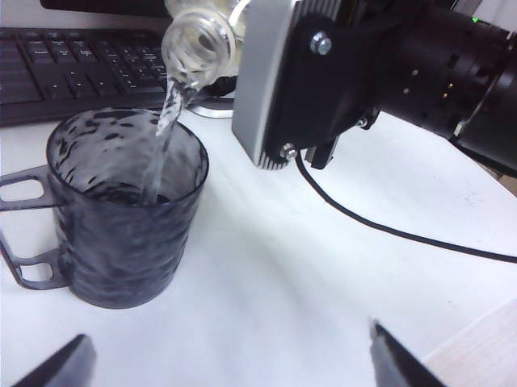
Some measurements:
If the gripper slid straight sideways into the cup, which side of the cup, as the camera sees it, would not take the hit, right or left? Left
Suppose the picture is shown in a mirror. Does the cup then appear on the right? Yes
